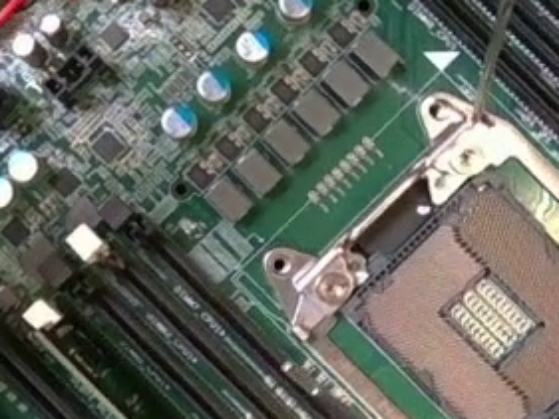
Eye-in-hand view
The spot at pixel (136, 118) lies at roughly 8 in from the camera.
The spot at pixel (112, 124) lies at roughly 8 in from the camera.
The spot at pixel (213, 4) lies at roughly 8 in from the camera.
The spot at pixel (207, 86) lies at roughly 8 in from the camera.
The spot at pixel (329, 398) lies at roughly 8 in from the camera.
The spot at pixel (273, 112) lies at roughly 8 in from the camera.
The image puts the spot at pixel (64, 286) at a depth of 7 in.
